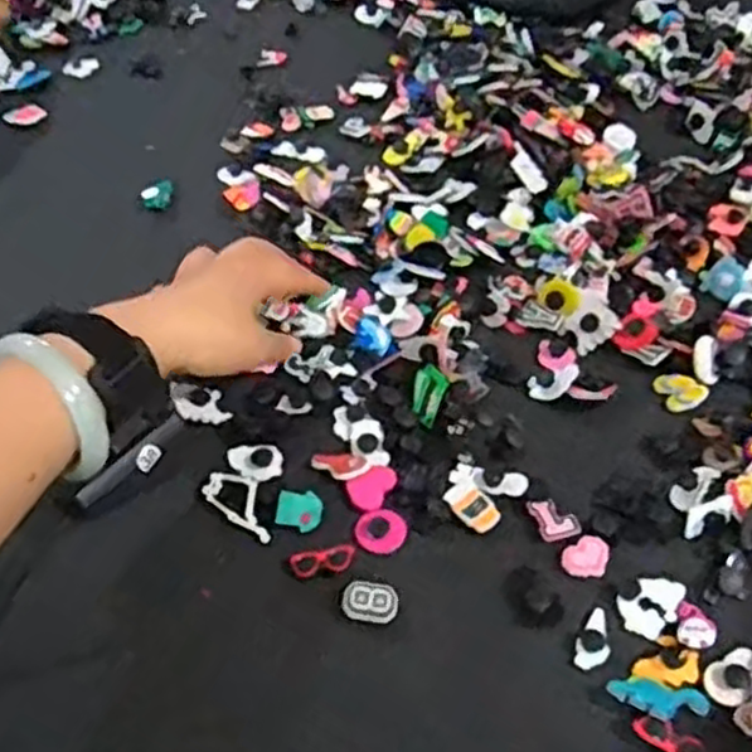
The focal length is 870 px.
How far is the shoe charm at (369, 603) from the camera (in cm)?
42.4
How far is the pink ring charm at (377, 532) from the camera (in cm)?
45.1
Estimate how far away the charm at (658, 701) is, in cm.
38.7
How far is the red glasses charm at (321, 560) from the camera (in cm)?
43.5
